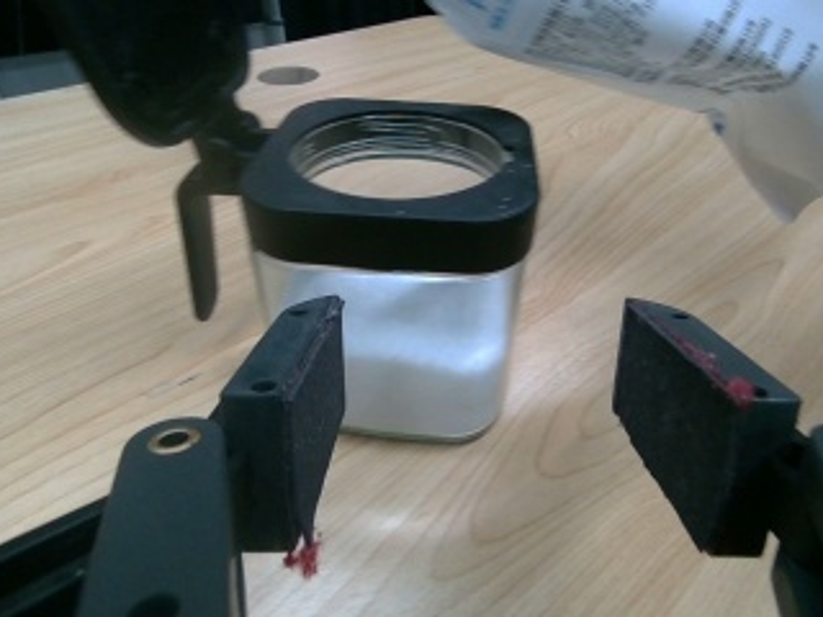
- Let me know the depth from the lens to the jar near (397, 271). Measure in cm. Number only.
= 13.1
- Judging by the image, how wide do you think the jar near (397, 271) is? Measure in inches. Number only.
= 2.6
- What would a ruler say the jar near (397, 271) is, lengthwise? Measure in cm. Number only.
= 10.3
